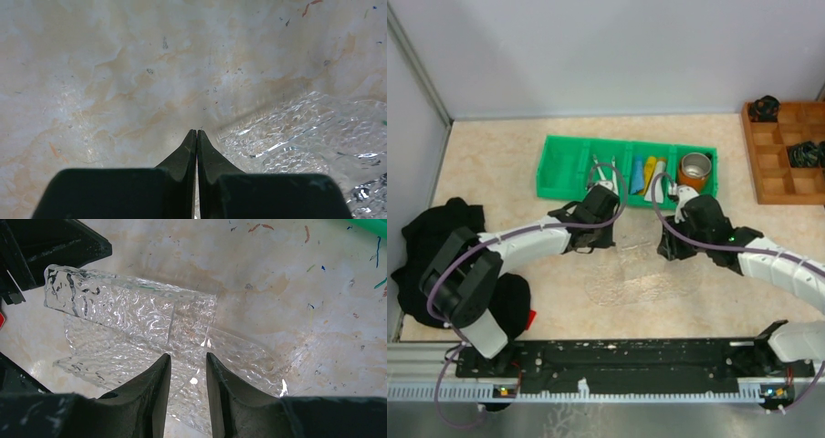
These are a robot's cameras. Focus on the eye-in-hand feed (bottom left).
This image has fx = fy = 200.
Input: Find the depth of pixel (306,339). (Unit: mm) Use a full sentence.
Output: Pixel (306,339) sits 182 mm from the camera.
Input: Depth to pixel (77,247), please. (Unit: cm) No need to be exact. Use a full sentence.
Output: Along the camera's viewing axis, pixel (77,247) is 17 cm out.
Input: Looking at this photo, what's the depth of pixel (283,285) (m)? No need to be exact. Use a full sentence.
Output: The distance between the lens and pixel (283,285) is 0.18 m.
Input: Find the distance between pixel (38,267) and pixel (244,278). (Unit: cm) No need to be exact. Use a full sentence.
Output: Pixel (38,267) and pixel (244,278) are 17 cm apart.
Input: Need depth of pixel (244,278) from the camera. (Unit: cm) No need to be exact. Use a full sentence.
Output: From the lens, pixel (244,278) is about 19 cm away.
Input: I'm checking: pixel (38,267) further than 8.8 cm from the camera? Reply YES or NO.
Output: YES
